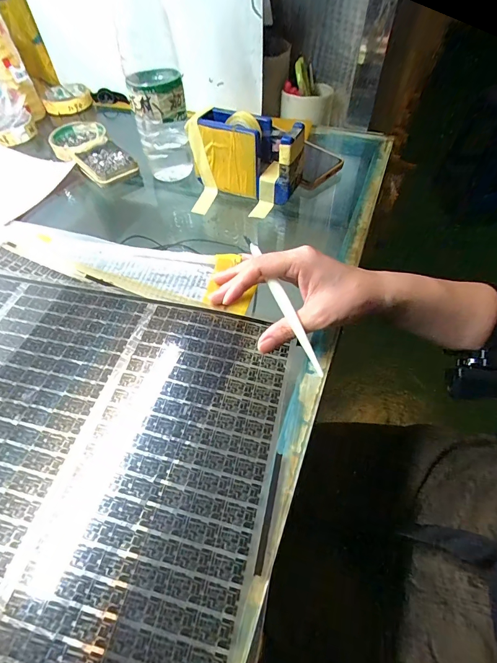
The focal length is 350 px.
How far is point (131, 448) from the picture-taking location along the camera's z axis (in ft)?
0.831

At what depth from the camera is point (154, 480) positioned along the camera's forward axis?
24.1 centimetres

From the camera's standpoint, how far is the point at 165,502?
0.233 m

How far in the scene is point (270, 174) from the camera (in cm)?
41.9

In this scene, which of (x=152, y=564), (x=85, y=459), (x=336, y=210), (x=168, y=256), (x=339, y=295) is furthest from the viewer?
(x=336, y=210)

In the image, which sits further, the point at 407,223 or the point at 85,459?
the point at 407,223

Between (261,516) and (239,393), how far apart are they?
0.293 feet

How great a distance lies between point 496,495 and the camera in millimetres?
344

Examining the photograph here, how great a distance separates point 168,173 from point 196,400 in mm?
363

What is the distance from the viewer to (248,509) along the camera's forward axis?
0.764ft

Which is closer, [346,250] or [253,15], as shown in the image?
[346,250]

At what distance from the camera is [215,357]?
299 mm

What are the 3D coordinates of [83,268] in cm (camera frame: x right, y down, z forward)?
(-17.6, -6.7, 37.2)

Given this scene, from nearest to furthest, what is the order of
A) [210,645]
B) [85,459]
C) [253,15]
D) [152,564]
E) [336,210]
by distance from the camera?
[210,645]
[152,564]
[85,459]
[253,15]
[336,210]

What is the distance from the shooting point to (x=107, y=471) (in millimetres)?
244

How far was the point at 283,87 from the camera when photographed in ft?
1.905

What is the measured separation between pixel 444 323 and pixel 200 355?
222 millimetres

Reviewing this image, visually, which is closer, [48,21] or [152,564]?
[152,564]

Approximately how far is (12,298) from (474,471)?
52.9 centimetres

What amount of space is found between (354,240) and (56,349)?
0.328 m

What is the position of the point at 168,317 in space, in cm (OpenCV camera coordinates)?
(-7.5, -1.3, 32.6)

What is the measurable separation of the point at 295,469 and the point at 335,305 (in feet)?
0.433

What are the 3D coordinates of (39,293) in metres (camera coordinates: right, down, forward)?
(-0.212, -0.039, 0.353)
